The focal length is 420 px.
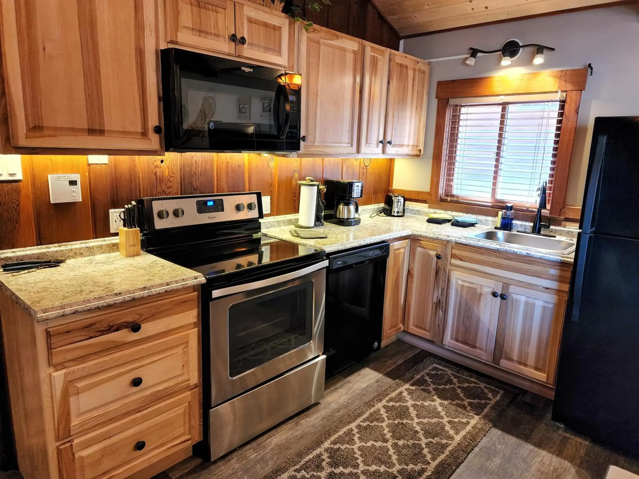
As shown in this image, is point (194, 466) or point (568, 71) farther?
point (568, 71)

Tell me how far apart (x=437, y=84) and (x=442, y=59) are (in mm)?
196

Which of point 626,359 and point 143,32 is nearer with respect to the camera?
point 143,32

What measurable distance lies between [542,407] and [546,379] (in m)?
0.17

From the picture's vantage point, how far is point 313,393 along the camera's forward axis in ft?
7.95

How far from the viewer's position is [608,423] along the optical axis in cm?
219

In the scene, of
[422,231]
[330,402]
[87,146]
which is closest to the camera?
[87,146]

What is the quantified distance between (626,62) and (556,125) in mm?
513

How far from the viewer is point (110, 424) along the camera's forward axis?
1.62m

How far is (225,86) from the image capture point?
2.02 meters

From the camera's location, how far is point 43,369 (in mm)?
1426

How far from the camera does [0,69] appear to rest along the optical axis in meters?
1.47

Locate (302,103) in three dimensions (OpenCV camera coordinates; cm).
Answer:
(-10, -82, 254)

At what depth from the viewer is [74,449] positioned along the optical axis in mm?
1527

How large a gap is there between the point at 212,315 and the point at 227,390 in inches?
15.6

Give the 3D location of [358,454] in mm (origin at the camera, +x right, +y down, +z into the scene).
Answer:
(194, 1066, 2072)

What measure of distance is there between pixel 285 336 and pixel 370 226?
3.92 ft

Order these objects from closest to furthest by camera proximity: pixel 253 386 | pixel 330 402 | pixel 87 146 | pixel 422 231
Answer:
1. pixel 87 146
2. pixel 253 386
3. pixel 330 402
4. pixel 422 231

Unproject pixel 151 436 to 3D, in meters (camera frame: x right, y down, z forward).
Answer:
(-0.71, 0.83, 1.76)

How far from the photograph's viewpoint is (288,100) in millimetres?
2303

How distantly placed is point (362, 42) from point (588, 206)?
5.69 feet

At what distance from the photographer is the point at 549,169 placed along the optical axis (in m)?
2.99

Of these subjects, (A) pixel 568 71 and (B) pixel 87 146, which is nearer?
(B) pixel 87 146
